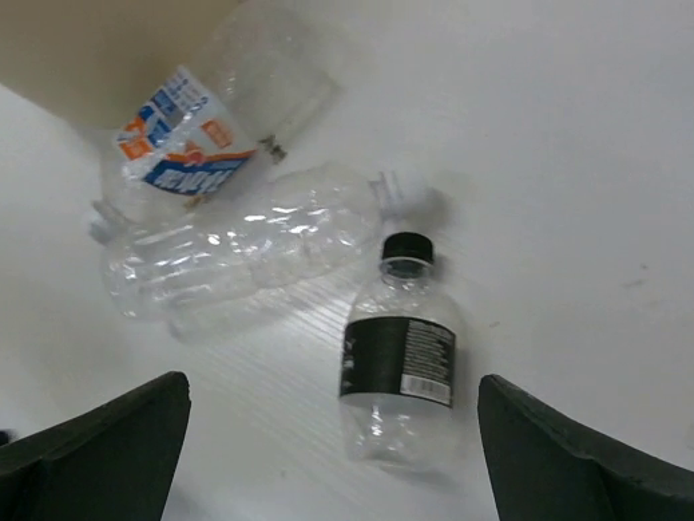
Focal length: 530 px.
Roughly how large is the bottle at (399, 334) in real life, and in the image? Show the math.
Physical size ≈ 13.7 cm
Endpoints: (399, 233), (399, 468)
Apparent size = 468 - 233 = 235 px
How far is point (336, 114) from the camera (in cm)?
37.6
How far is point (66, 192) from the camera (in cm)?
43.7
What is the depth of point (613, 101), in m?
0.321
